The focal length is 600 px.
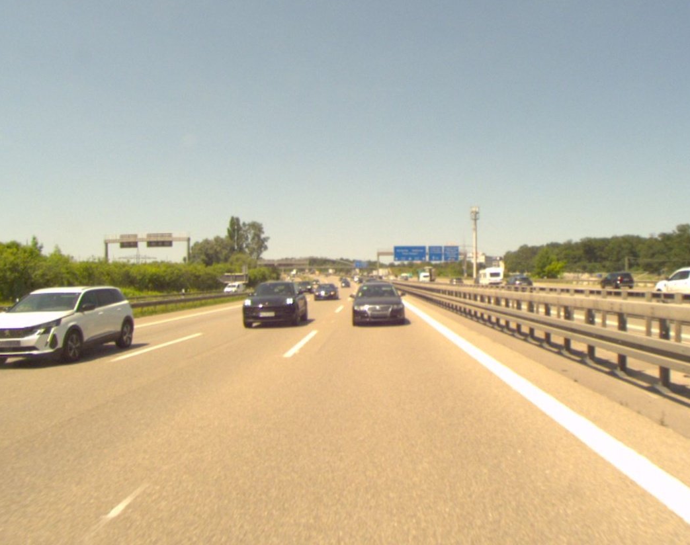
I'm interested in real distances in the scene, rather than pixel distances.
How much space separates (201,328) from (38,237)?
52.3 m

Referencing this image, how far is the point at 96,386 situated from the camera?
10483 millimetres

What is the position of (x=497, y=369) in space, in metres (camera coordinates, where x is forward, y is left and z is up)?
(10.49, -2.74, -1.72)

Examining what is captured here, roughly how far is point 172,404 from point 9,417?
2083mm

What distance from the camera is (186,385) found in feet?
33.5

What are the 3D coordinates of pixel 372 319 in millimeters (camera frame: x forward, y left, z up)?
(19839, -999, -1576)

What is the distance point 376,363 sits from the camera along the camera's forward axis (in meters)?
11.9

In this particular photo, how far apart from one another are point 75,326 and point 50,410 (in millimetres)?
5053

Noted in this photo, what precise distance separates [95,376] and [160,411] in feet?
13.9

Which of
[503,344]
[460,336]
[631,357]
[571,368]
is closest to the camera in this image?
[631,357]

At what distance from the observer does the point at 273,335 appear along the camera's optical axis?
18.8 metres

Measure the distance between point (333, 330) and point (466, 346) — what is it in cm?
699

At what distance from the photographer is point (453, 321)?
21499 millimetres

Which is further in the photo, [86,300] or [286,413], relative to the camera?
[86,300]

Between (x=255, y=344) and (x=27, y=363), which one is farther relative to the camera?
(x=255, y=344)

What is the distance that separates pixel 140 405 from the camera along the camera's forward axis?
8.60m

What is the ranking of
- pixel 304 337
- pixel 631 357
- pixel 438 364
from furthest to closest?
1. pixel 304 337
2. pixel 438 364
3. pixel 631 357

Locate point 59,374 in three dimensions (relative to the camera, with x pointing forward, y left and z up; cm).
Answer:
(1219, 561, -203)

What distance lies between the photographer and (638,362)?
7.46m

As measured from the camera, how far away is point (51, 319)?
13.0m

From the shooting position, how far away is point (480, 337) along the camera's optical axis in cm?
1574

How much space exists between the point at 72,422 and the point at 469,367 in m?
6.45

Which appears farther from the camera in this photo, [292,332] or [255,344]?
[292,332]
